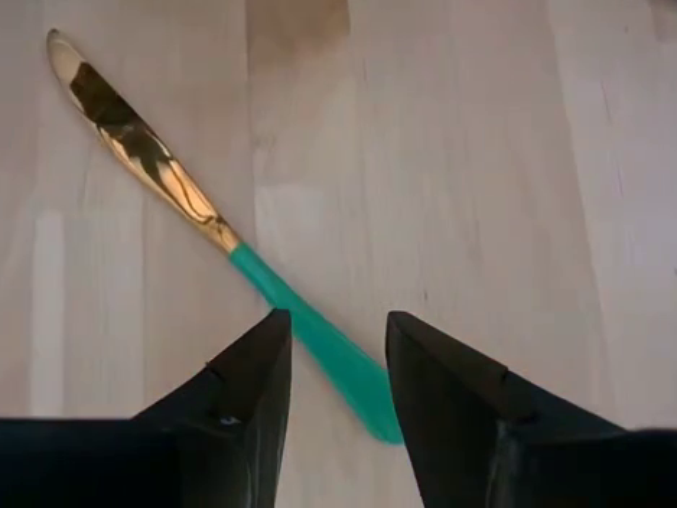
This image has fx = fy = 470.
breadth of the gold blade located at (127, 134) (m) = 0.02
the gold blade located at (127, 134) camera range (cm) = 21
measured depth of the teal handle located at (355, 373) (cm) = 19
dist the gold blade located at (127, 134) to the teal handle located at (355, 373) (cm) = 14
